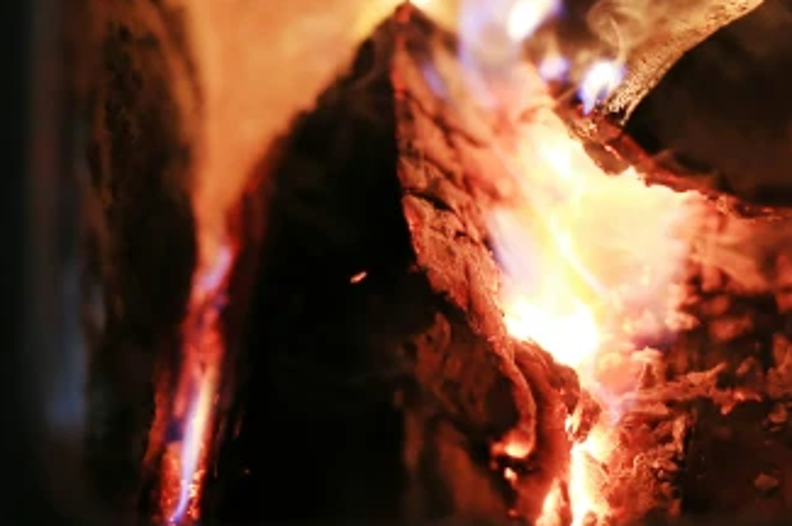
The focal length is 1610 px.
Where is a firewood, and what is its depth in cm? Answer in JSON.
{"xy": [383, 317], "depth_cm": 40.3}
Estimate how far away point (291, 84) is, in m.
0.45
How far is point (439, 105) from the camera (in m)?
0.43
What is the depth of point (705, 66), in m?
0.39
